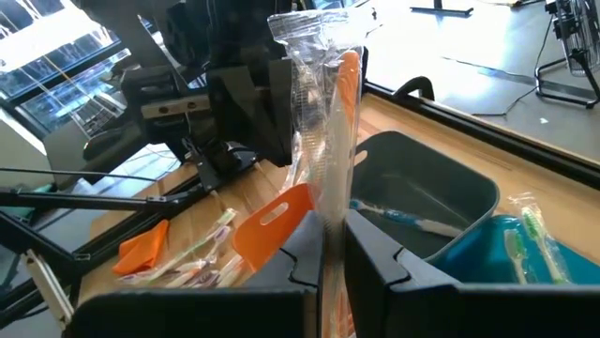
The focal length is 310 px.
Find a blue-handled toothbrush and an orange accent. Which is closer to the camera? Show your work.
Blue-handled toothbrush: at (424, 224), depth ≈ 39.4 cm
Orange accent: at (141, 248), depth ≈ 56.9 cm
Comparison: 39.4 < 56.9
Closer to the camera: blue-handled toothbrush
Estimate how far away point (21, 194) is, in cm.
49.5
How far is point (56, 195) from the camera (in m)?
0.526
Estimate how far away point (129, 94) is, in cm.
21.0
